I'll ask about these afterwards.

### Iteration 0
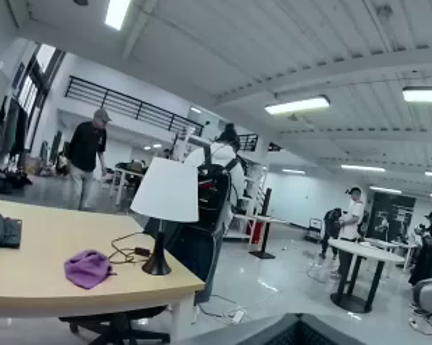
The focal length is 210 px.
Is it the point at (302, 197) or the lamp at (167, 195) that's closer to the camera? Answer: lamp at (167, 195)
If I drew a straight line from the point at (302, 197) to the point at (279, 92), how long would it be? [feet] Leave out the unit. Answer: 9.6
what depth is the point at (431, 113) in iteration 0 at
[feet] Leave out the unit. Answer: 6.5
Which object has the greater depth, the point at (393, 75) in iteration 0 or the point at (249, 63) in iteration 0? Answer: point at (249, 63) in iteration 0

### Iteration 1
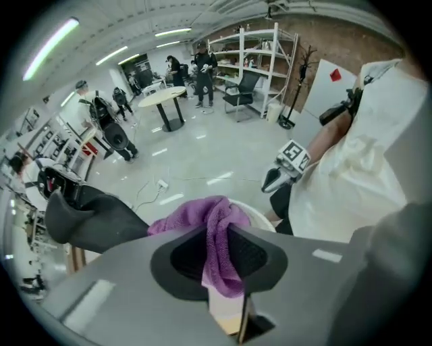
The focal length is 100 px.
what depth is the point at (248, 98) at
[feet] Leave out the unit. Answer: 6.0
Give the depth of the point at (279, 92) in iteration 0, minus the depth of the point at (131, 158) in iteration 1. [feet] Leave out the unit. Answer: 5.0
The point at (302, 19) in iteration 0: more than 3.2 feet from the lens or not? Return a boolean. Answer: True
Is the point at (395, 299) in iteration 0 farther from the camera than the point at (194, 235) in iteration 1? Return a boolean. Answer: True
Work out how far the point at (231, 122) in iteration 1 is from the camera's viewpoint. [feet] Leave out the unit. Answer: 6.9
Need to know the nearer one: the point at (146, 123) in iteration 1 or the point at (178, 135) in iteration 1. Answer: point at (178, 135) in iteration 1
